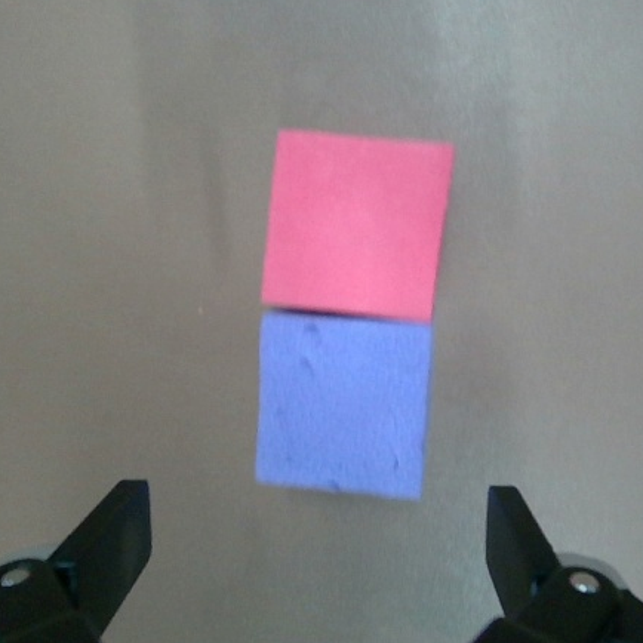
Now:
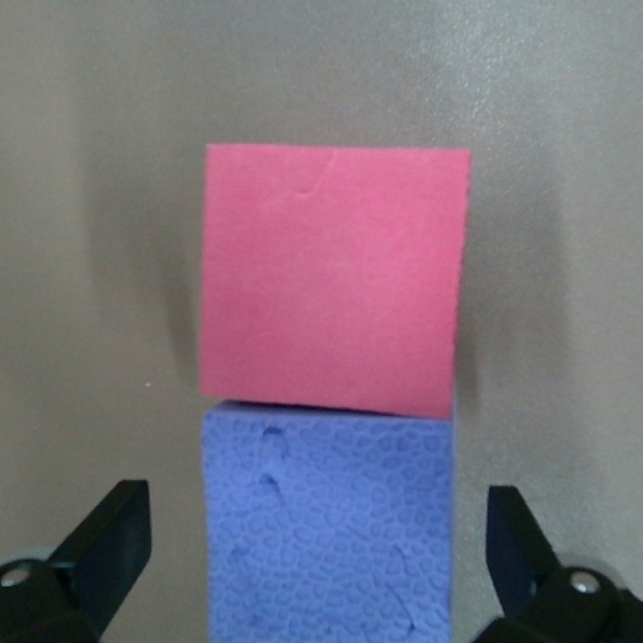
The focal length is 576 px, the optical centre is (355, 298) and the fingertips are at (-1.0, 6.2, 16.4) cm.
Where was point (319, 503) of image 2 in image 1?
[339, 378]
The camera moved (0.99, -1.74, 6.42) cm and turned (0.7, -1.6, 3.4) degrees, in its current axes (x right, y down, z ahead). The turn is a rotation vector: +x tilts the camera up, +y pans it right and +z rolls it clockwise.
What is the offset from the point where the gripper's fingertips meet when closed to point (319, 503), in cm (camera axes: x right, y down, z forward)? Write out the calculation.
In image 1: (339, 378)
Lens distortion: small
Corrected for the turn = (339, 378) rotated by (-0.7, 1.6, -3.4) degrees = (360, 385)
Disparity in y = 385 - 503 = -118 px
Pixels from centre = 385 - 298 = 87 px
Depth = (focal length × move down - pixels from centre × move ahead) / disparity = (576 × (-1.74) - 87 × 6.42) / (-118) = (-1002.24 - 558.54) / (-118) = -1560.78 / (-118) = 13.2 cm
Right of the camera = (x - centre x) × depth / focal length = (319 - 355) × 13.2 / 576 = -0.8 cm
Down from the camera = (y - centre y) × depth / focal length = (503 - 298) × 13.2 / 576 = 4.7 cm
Offset = (right, down, depth) - fingertips = (-0.8, 4.7, 13.2) - (-1.0, 6.2, 16.4) = (0.2, -1.5, -3.2) cm
If I closed now, would that point be between the fingertips? maybe
